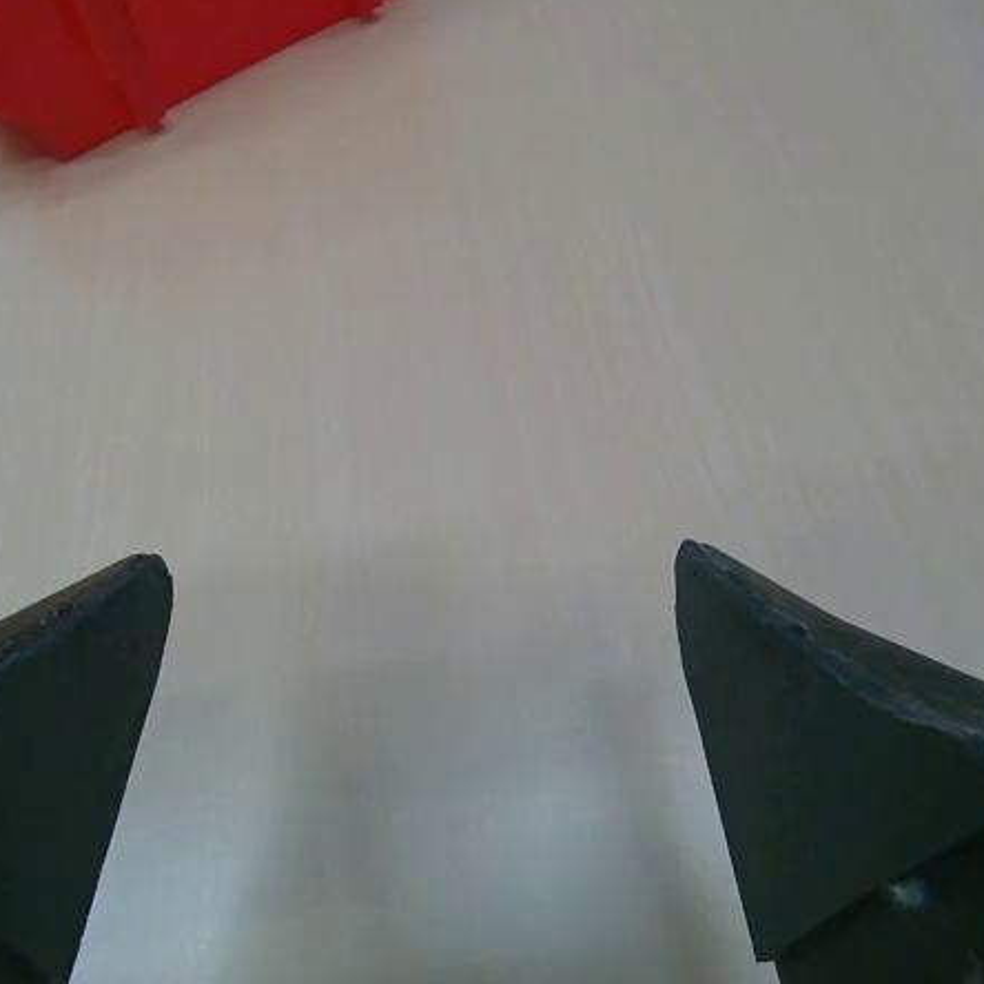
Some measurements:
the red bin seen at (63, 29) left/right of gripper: left
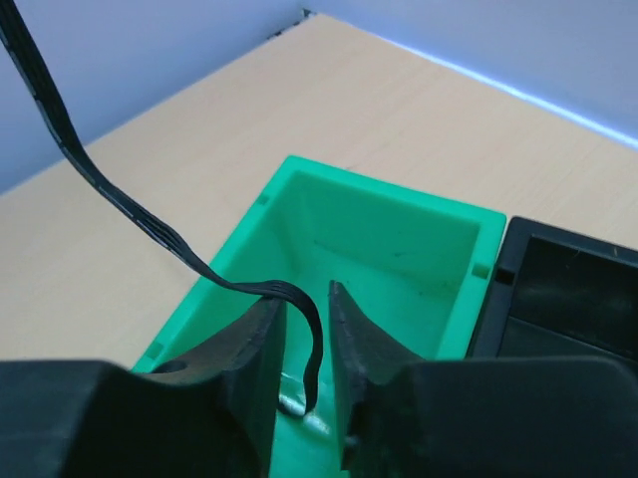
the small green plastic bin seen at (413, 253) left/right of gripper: right
